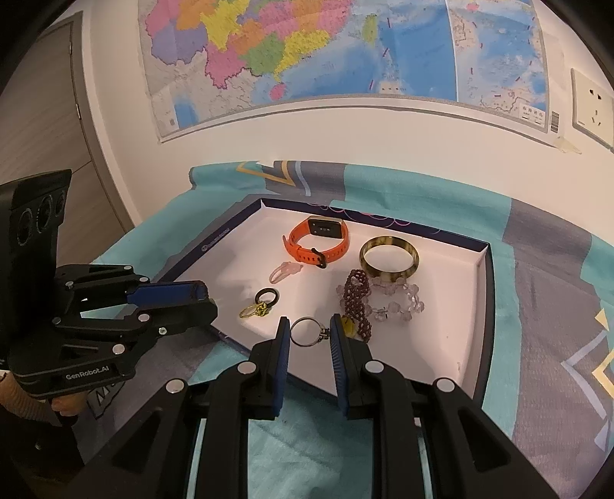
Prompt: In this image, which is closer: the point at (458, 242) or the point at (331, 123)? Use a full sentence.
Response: Between the point at (458, 242) and the point at (331, 123), the one more in the foreground is the point at (458, 242).

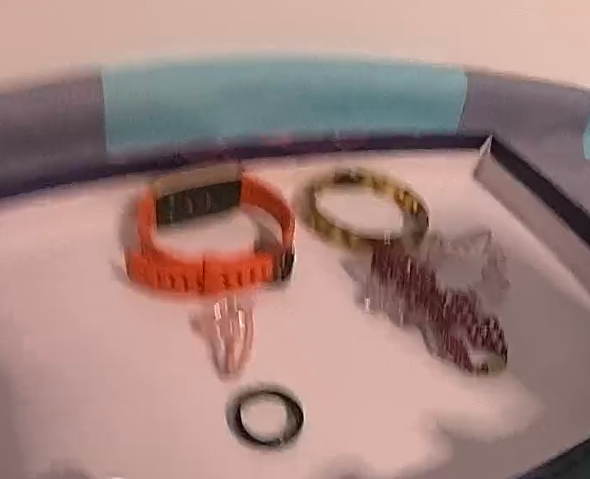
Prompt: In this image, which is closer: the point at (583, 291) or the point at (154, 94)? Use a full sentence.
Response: Between the point at (583, 291) and the point at (154, 94), the one more in the foreground is the point at (583, 291).

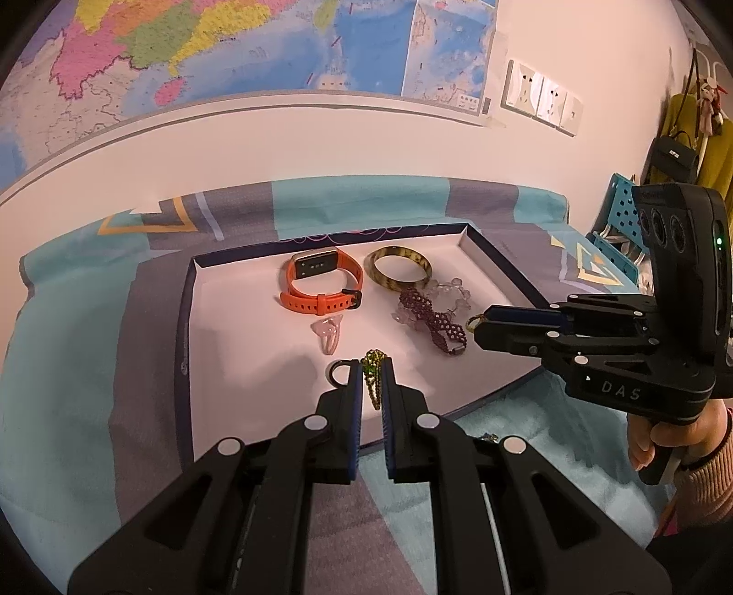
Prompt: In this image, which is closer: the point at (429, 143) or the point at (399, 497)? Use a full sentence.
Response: Between the point at (429, 143) and the point at (399, 497), the one more in the foreground is the point at (399, 497).

